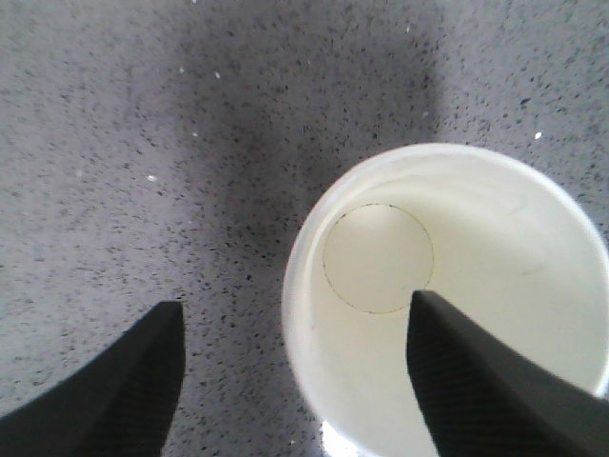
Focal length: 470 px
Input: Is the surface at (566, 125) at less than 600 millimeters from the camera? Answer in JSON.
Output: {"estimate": true}
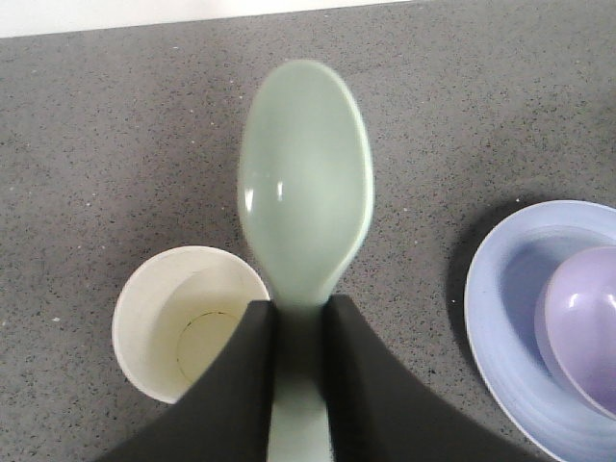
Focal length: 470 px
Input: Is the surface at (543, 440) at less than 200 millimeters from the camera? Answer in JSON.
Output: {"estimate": false}
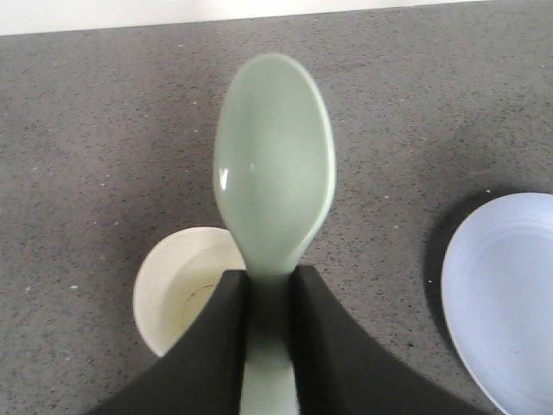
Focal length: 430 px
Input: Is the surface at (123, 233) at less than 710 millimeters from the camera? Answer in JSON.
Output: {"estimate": true}
